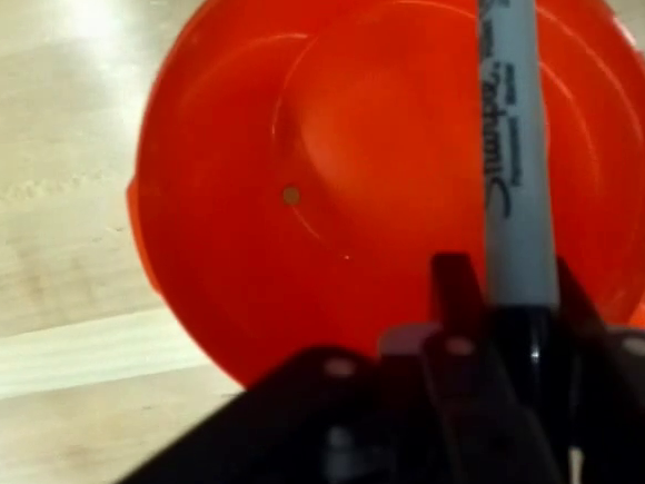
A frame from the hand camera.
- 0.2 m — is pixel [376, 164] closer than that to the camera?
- no
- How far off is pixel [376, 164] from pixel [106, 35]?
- 0.104 m
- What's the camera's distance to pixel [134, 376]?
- 0.330 m
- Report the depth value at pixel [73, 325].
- 0.325 m
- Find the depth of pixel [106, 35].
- 0.286 m
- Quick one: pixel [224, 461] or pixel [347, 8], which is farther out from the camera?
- pixel [347, 8]
